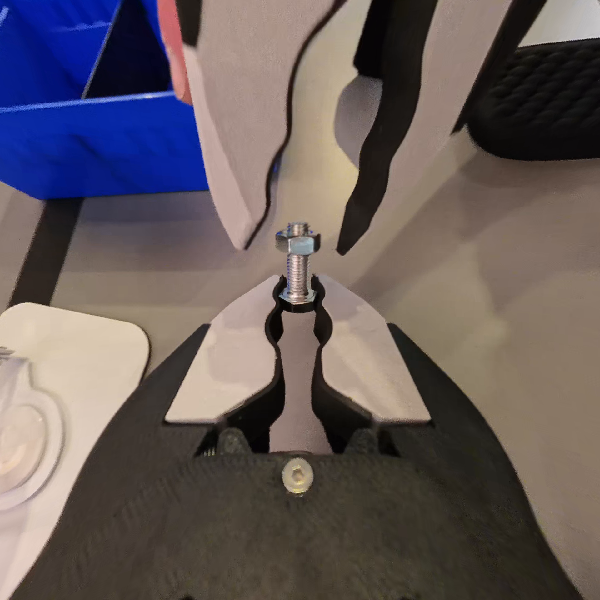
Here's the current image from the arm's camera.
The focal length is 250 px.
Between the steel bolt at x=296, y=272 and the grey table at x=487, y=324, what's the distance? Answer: around 17.4 cm
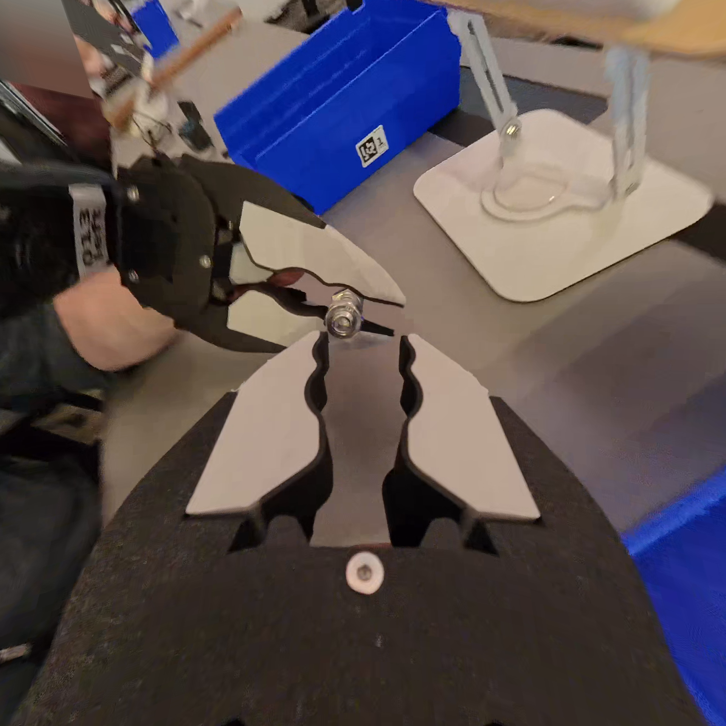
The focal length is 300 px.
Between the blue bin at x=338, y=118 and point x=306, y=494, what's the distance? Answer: around 40.0 cm
